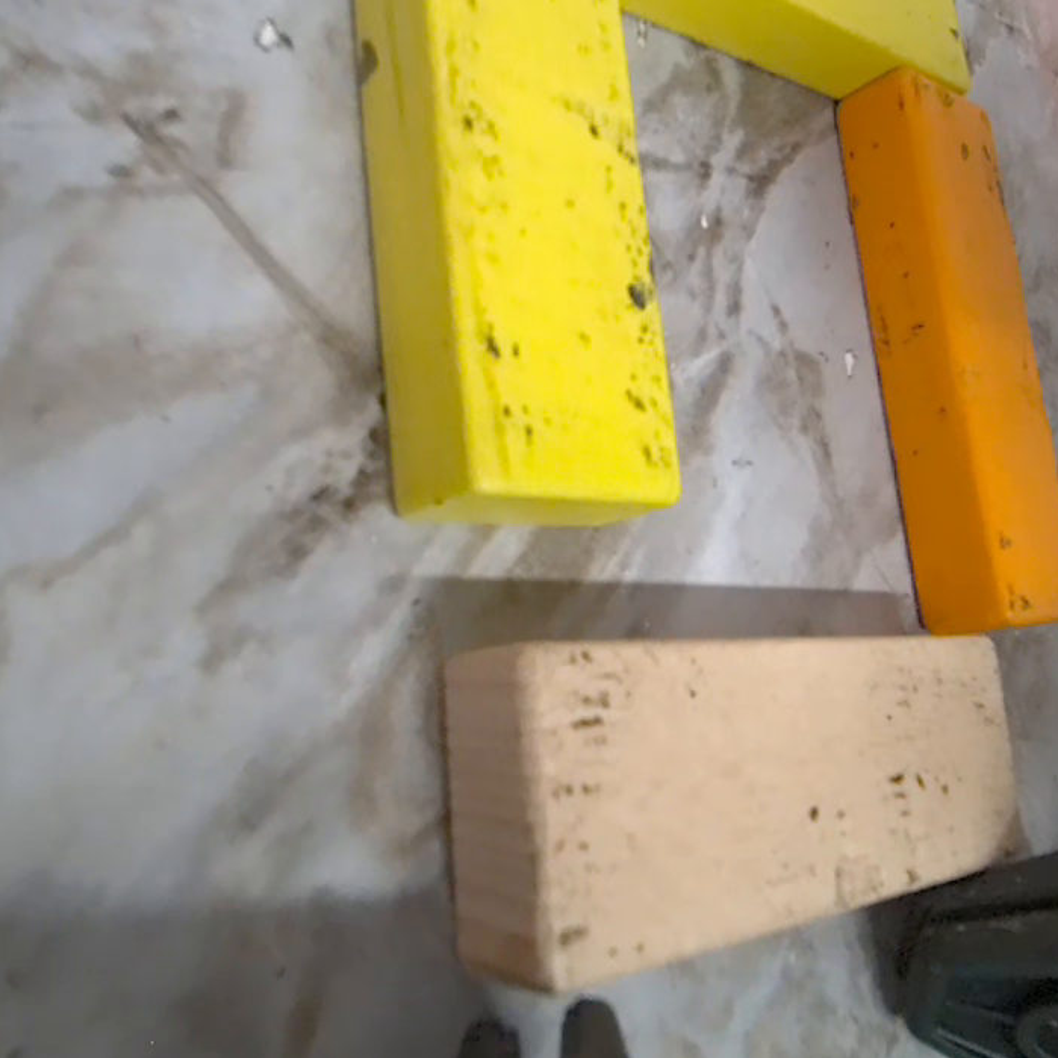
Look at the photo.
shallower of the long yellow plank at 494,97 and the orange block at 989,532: long yellow plank
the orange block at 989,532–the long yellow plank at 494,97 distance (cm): 10.2
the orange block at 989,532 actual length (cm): 8.6
